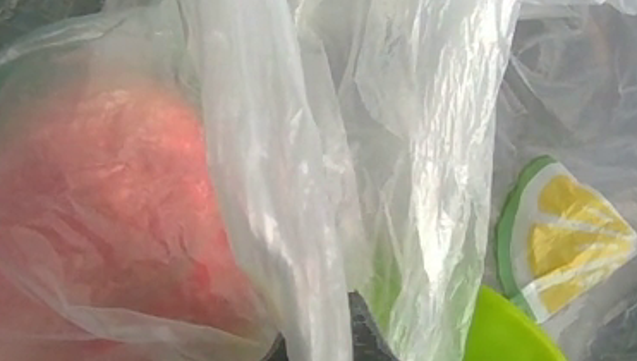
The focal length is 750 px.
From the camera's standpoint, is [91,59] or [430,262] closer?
[430,262]

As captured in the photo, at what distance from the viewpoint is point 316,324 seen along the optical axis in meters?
0.108

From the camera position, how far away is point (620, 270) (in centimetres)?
27.3

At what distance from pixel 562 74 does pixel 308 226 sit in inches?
7.39

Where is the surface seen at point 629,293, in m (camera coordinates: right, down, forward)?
(0.117, 0.042, 0.273)

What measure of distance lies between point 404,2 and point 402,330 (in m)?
0.070

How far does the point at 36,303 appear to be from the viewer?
0.538 feet

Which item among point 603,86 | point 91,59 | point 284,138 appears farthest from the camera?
point 603,86

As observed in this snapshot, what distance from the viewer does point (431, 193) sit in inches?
5.98

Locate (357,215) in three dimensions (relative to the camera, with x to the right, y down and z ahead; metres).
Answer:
(0.008, 0.007, 0.150)

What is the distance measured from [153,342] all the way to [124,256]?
0.021 m

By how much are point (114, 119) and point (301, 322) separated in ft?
0.300

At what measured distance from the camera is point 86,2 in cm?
22.2

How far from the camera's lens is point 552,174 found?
0.271 metres

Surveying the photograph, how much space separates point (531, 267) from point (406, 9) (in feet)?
0.445

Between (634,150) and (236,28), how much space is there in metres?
0.200

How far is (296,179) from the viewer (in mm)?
117

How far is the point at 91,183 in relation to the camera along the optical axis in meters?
0.173

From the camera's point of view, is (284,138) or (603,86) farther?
(603,86)

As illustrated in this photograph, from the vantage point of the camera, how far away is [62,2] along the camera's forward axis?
21.9cm

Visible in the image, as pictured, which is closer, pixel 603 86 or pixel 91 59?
pixel 91 59

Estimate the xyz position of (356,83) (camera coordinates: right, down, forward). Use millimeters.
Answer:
(8, -20, 159)

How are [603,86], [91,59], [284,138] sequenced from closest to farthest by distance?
[284,138] < [91,59] < [603,86]
